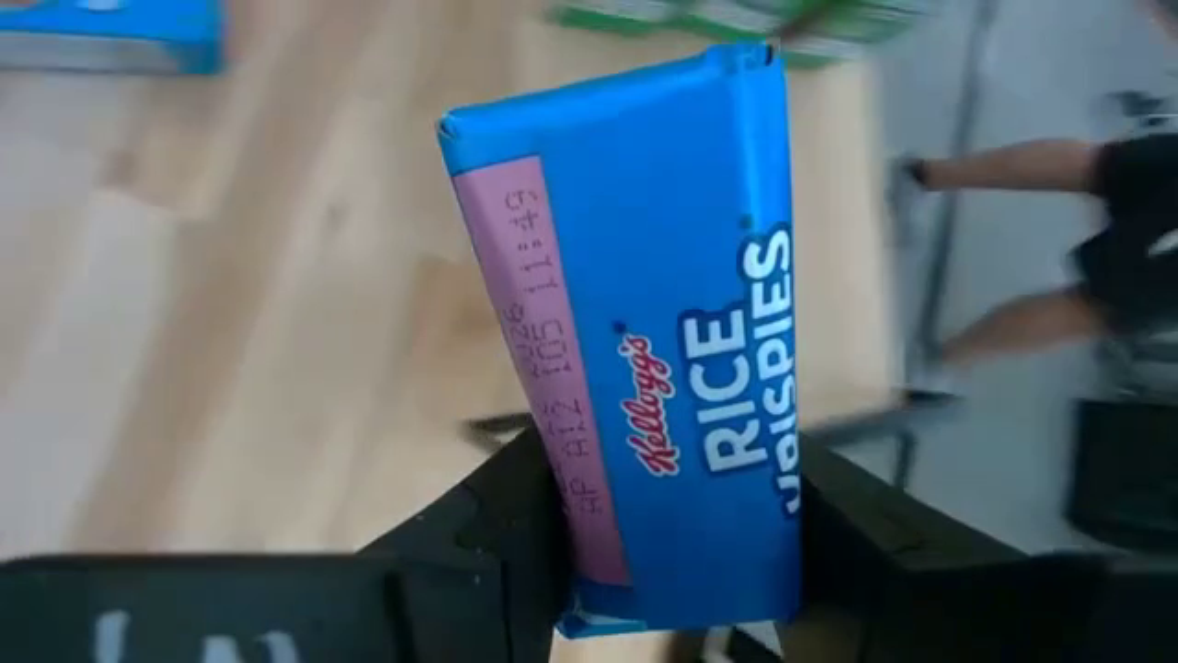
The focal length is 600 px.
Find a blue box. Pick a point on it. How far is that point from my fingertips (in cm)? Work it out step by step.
Where the fingertips would meet: at (651, 436), depth ≈ 10.9 cm
Blue box: at (619, 172), depth ≈ 6.2 cm
Ahead = object depth − fingertip depth = 6.2 − 10.9 = -4.7 cm
Right of the fingertips ≈ -0.8 cm
Down from the fingertips ≈ -3.5 cm
Total distance = √(ahead² + right² + down²) = √((-4.7)² + (-0.8)² + (-3.5)²) = 5.9 cm
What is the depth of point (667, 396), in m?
0.071
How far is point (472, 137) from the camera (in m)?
0.063
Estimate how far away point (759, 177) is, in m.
0.062
